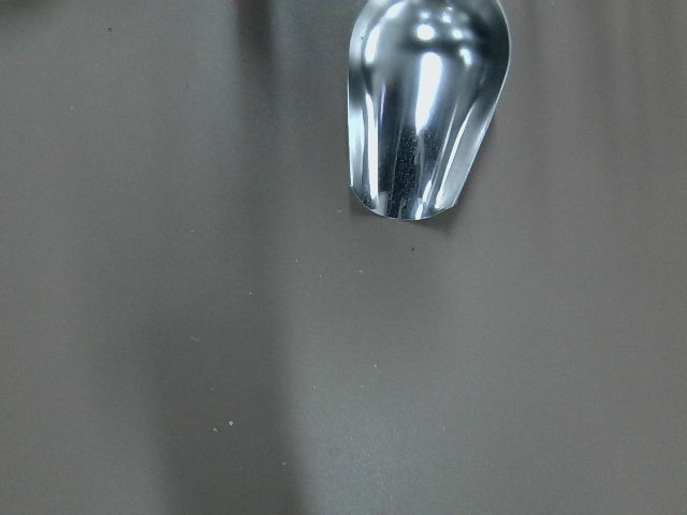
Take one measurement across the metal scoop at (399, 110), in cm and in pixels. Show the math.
Real size: about 9.3 cm
Edge pixels: (348, 110), (495, 110)
Size in the image = 495 - 348 = 147 px
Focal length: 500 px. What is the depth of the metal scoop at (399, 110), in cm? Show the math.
Depth = focal length * real size / size in the image = 500 * 9.3 / 147 = 31.6 cm
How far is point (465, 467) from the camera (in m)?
0.33
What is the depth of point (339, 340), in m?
0.33
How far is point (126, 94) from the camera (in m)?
0.33
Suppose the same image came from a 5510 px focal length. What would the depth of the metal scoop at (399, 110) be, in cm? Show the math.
Depth = focal length * real size / size in the image = 5510 * 9.3 / 147 = 348.6 cm
